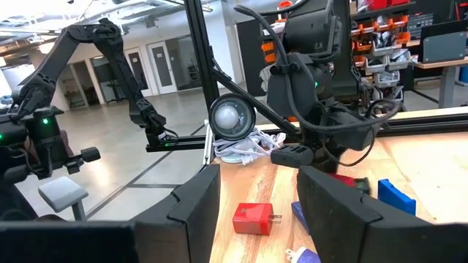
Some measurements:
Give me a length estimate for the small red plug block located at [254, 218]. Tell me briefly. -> Somewhere around 80 millimetres.
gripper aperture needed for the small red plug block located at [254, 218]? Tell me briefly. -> Roughly 47 millimetres.
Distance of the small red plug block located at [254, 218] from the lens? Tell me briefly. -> 358 millimetres, roughly.
